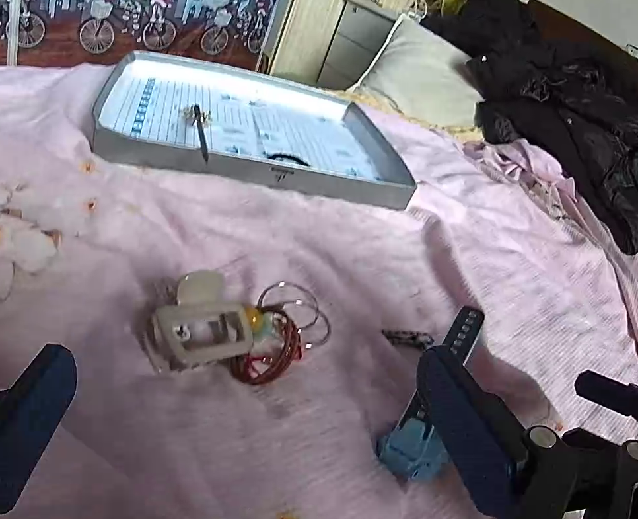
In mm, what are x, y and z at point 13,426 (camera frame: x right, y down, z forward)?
(-59, 36, 59)

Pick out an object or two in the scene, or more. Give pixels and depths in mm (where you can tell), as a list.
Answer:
- black hair tie (285, 157)
- black hair stick (199, 124): 388 mm

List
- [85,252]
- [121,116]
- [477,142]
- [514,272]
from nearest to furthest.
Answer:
[85,252]
[121,116]
[514,272]
[477,142]

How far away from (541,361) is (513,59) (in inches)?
31.51

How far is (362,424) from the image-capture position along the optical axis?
0.762ft

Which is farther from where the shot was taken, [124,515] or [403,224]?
[403,224]

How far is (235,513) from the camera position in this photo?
0.155 m

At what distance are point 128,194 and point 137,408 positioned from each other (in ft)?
0.632

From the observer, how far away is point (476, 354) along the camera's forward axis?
31.8cm

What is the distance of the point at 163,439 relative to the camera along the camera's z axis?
172mm

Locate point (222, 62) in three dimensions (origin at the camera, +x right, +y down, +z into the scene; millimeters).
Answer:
(-281, -610, 1125)

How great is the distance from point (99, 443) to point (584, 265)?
59.8 cm

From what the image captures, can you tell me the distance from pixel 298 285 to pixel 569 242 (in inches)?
17.64

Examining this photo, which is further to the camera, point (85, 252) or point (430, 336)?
point (430, 336)

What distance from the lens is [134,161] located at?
1.083ft

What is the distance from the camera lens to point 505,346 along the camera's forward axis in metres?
0.366

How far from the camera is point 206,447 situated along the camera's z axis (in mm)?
178

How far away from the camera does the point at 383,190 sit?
0.434 m
